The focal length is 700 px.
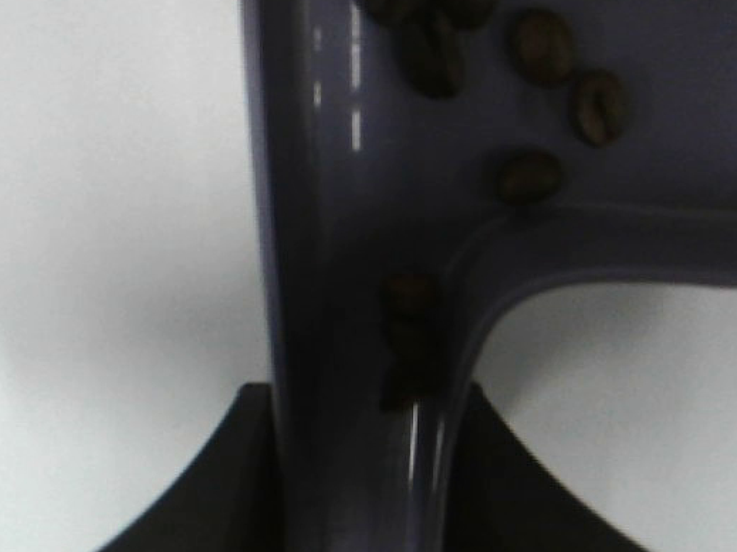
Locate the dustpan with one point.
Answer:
(710,131)

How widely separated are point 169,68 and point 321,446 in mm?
69

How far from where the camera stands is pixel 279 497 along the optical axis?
109 mm

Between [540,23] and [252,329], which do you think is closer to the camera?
[540,23]

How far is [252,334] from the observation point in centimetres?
12.5

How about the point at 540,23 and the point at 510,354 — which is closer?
the point at 540,23

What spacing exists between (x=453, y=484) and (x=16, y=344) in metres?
0.09

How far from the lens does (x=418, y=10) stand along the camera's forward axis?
3.82 inches

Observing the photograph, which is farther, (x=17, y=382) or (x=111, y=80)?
(x=17, y=382)

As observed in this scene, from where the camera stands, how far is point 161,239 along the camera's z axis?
12.2cm

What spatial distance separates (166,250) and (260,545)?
0.172ft

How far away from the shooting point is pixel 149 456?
5.65 inches

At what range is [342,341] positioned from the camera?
11.9cm

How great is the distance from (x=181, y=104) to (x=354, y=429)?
63 millimetres

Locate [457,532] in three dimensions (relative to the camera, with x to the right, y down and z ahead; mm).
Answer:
(13, 36, 101)

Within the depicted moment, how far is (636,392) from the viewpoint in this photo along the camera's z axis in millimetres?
126

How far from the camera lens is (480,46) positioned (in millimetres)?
100

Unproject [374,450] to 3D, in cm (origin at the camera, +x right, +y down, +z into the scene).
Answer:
(0.1, 3.1, 12.5)
